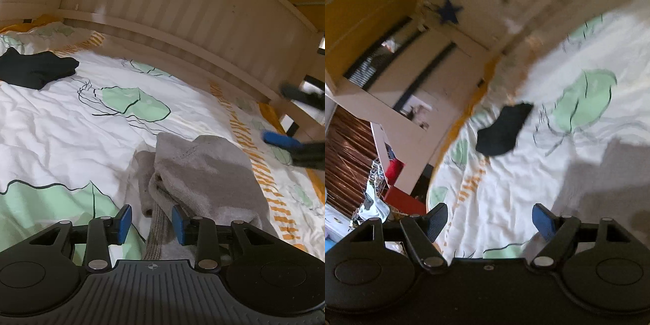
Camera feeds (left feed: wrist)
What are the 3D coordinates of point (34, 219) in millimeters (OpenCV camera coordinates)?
(-123, 54, 142)

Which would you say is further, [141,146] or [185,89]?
[185,89]

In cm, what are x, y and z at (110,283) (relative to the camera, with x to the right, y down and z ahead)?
(-1.6, 3.9, 4.9)

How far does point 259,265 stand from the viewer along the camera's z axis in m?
0.06

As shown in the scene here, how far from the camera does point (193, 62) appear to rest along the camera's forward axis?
1.11 metres

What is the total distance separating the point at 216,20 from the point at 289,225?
1242 millimetres

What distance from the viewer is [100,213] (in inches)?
7.91

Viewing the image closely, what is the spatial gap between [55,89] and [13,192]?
0.35 metres

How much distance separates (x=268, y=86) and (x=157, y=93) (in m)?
1.03

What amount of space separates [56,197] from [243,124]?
2.427 ft

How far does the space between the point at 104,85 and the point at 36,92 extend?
0.765 ft

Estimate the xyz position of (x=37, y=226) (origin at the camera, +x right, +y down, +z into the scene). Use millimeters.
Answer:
(-118, 61, 140)

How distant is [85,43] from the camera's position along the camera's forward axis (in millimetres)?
841

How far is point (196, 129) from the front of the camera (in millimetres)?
522

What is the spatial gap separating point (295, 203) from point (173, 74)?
0.83 meters

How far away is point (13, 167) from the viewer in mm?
168

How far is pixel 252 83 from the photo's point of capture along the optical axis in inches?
44.66

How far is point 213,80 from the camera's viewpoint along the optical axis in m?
1.11

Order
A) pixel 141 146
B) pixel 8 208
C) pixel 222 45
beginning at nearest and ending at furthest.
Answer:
1. pixel 8 208
2. pixel 141 146
3. pixel 222 45

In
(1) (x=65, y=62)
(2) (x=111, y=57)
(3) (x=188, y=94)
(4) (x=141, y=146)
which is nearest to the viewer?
(4) (x=141, y=146)

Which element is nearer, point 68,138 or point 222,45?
point 68,138

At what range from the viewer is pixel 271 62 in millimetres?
1052

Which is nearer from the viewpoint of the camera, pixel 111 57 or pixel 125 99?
pixel 125 99
